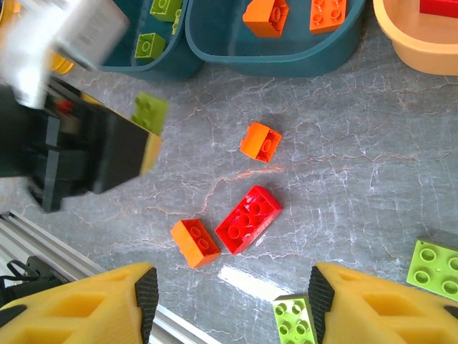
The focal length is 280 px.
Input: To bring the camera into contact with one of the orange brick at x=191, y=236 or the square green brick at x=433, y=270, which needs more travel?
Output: The orange brick
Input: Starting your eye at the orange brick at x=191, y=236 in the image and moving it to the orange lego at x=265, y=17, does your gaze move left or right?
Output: Right
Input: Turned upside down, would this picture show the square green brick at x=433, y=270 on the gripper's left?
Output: Yes
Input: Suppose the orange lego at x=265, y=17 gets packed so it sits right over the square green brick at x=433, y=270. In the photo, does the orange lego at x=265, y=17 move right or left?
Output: Right
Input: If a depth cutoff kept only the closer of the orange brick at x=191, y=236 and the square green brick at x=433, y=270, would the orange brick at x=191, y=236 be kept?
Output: No
